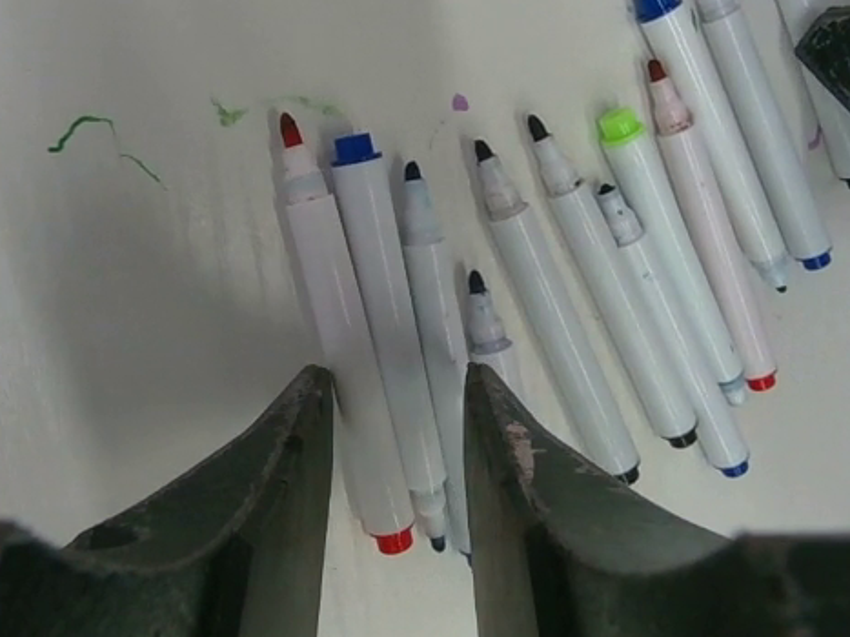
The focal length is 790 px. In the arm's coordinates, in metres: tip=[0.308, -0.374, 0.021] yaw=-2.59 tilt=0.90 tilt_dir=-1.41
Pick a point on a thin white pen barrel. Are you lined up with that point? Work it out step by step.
Thin white pen barrel: pixel (370, 457)
Going straight down, the gripper lands at: (377, 372)
Error right in the picture ≈ -0.001 m
Error up in the picture ≈ -0.018 m
Picture right, in the arm's axes = (cos(yaw), sin(yaw)) = (cos(-2.59), sin(-2.59)) = (-0.852, -0.524)
Picture up, in the arm's axes = (-sin(yaw), cos(yaw)) = (0.524, -0.852)
Move = error right × picture right + error up × picture up = -0.001 × (-0.852, -0.524) + (-0.018) × (0.524, -0.852) = (-0.009, 0.016) m
Goal = tip + move = (0.308, -0.374) + (-0.009, 0.016) = (0.299, -0.358) m
Distance to move = √((-0.009)² + 0.016²) = 0.018 m
Lined up (within 0.02 m)? 0.018 < 0.02, so yes
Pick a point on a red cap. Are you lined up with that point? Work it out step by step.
Red cap: pixel (392, 543)
Going straight down, the gripper lands at: (377, 372)
Error right in the picture ≈ 0.004 m
Error up in the picture ≈ -0.038 m
Picture right, in the arm's axes = (cos(yaw), sin(yaw)) = (cos(-2.59), sin(-2.59)) = (-0.852, -0.524)
Picture up, in the arm's axes = (-sin(yaw), cos(yaw)) = (0.524, -0.852)
Move = error right × picture right + error up × picture up = 0.004 × (-0.852, -0.524) + (-0.038) × (0.524, -0.852) = (-0.023, 0.030) m
Goal = tip + move = (0.308, -0.374) + (-0.023, 0.030) = (0.285, -0.344) m
Distance to move = √((-0.023)² + 0.030²) = 0.038 m
Lined up (within 0.02 m)? 0.038 ≥ 0.02, so no
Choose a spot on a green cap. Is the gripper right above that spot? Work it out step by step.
Green cap: pixel (623, 126)
Going straight down, the gripper lands at: (377, 372)
Error right in the picture ≈ 0.056 m
Error up in the picture ≈ 0.050 m
Picture right, in the arm's axes = (cos(yaw), sin(yaw)) = (cos(-2.59), sin(-2.59)) = (-0.852, -0.524)
Picture up, in the arm's axes = (-sin(yaw), cos(yaw)) = (0.524, -0.852)
Move = error right × picture right + error up × picture up = 0.056 × (-0.852, -0.524) + 0.050 × (0.524, -0.852) = (-0.022, -0.072) m
Goal = tip + move = (0.308, -0.374) + (-0.022, -0.072) = (0.286, -0.446) m
Distance to move = √((-0.022)² + (-0.072)²) = 0.075 m
Lined up (within 0.02 m)? 0.075 ≥ 0.02, so no
